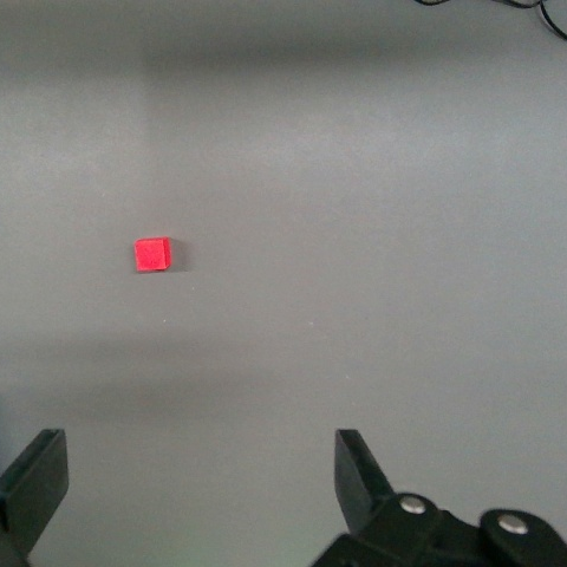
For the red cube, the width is 4.3 cm.
